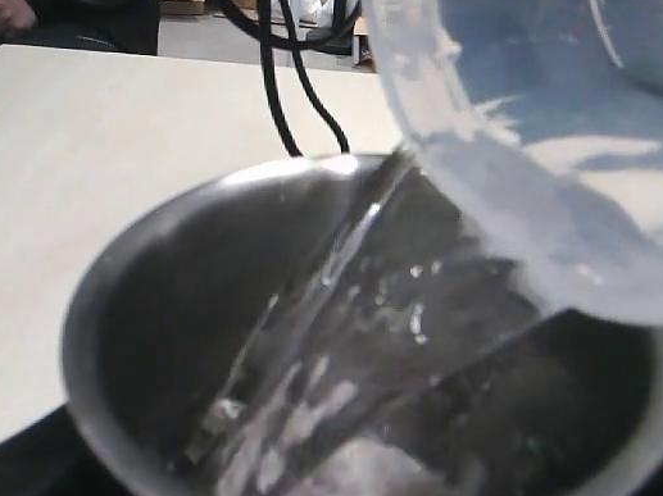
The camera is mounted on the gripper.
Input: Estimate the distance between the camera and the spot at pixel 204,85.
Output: 0.526 metres.
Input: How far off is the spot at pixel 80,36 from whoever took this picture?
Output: 0.887 metres.
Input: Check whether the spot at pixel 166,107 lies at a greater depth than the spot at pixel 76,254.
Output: Yes.
